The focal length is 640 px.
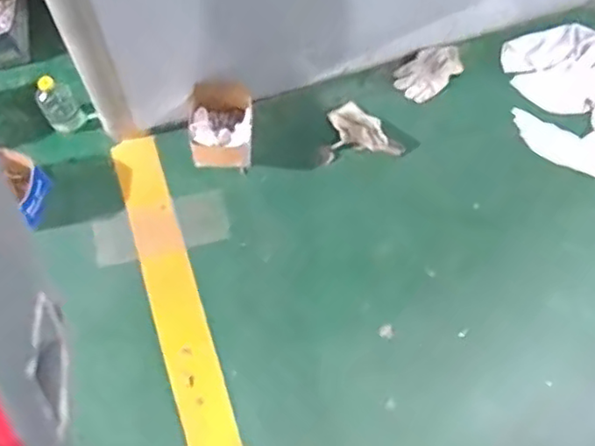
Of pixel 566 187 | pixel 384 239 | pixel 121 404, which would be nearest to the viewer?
pixel 121 404

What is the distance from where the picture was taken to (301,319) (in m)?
1.386

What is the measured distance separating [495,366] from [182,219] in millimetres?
733

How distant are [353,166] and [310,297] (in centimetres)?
32.8

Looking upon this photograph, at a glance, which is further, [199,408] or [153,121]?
[153,121]

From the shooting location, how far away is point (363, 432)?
4.395 ft

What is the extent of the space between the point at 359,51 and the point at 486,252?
54.7 centimetres

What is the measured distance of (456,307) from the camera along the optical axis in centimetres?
138.7

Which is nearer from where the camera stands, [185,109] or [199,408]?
[199,408]

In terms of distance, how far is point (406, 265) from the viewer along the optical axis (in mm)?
1370

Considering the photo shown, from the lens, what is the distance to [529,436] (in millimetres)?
1307

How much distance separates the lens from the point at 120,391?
1.267 m

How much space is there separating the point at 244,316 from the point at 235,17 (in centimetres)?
64.1

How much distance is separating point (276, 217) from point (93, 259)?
408 mm

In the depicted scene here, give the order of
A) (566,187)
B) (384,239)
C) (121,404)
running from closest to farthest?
(121,404) < (384,239) < (566,187)

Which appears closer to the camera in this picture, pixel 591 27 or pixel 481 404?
pixel 481 404

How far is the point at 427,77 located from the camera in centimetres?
158.4

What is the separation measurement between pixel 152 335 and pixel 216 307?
0.501 ft

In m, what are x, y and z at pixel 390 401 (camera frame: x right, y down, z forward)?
(0.188, 0.363, 1.337)

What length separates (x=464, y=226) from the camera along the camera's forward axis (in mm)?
1484

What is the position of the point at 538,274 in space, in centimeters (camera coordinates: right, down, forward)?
(53.4, 11.3, 145.8)

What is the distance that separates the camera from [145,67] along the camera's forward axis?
4.438 feet

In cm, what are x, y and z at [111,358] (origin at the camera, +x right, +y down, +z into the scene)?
(-37.9, 27.6, 130.7)
